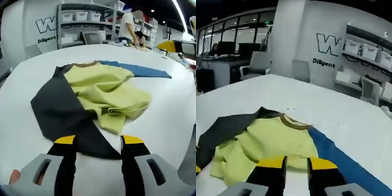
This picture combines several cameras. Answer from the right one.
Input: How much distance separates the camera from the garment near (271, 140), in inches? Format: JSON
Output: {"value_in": 11.8}
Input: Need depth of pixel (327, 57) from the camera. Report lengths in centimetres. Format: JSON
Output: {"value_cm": 238.8}
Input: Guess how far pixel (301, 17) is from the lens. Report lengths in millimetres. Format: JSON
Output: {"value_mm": 2060}
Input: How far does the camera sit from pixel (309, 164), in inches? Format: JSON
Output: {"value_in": 3.5}
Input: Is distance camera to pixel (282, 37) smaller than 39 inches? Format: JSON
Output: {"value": false}
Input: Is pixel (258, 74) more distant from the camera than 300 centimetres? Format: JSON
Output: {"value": false}
